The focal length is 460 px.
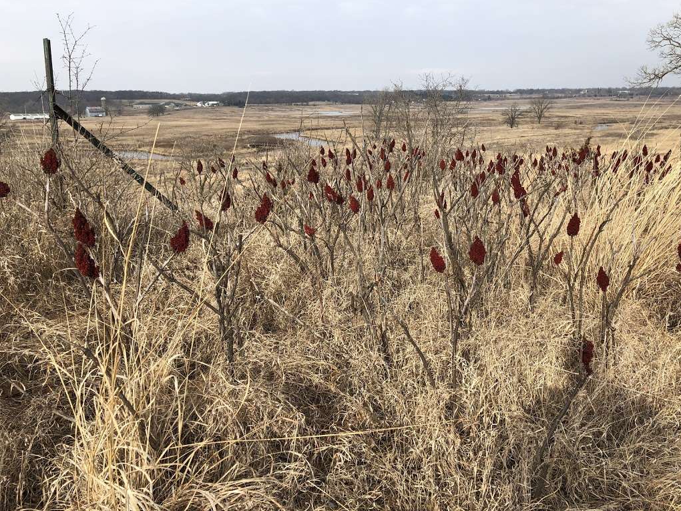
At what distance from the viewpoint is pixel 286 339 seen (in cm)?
241

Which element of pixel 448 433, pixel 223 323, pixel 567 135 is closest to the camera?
pixel 448 433

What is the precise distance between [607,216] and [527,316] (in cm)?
107

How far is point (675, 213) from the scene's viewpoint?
3100mm

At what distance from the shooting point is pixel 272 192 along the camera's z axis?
368 cm

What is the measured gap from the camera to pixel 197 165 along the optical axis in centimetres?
347

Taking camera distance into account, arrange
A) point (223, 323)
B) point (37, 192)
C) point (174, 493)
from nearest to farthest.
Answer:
point (174, 493) < point (223, 323) < point (37, 192)

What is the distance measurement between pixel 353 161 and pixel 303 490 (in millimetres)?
2714

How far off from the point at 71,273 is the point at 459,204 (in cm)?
277

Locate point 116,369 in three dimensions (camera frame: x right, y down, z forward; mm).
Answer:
(-704, 357, 1455)

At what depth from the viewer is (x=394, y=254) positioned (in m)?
3.48

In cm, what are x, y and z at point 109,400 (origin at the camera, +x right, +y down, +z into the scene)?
(-72, 45, 145)

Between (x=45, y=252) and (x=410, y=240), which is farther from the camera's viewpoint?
(x=410, y=240)

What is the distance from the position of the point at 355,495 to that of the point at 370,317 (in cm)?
77

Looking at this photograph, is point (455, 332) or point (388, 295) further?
point (388, 295)

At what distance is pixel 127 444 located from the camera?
159 centimetres

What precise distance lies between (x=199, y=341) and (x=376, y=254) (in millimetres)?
1408

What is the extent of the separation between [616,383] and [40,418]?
2453 mm

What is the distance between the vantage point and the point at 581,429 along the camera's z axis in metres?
1.81

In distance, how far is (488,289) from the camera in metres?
2.84

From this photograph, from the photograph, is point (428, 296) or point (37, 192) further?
point (37, 192)

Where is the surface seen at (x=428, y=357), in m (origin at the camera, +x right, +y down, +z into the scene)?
(0.42, 0.48, 2.19)

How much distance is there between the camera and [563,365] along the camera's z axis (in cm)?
226
